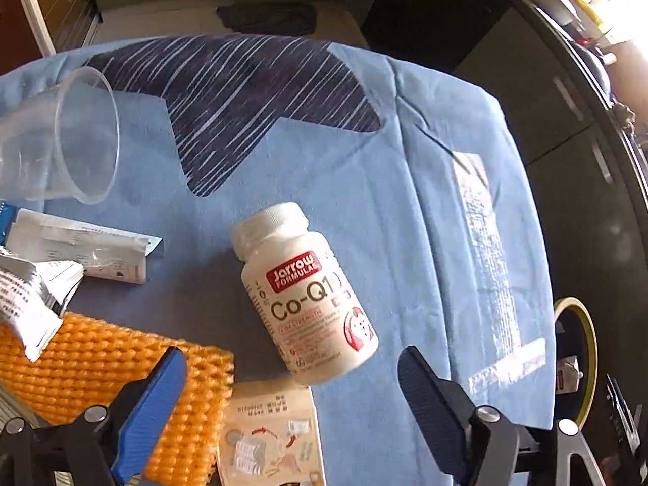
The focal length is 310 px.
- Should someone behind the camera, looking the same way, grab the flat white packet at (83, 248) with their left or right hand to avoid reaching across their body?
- left
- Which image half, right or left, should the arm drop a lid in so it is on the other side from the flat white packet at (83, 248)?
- right
